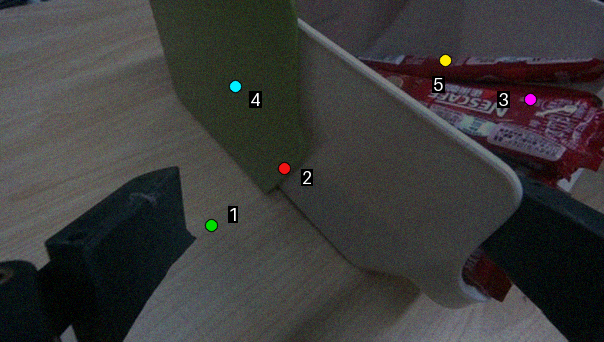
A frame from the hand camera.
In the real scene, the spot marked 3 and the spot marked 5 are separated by 5.3 centimetres, point to point.
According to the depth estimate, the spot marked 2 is 15.5 centimetres from the camera.
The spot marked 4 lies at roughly 15.2 centimetres from the camera.
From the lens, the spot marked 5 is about 17.5 centimetres away.
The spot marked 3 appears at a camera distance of 13.7 centimetres.
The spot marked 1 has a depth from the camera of 18.2 centimetres.
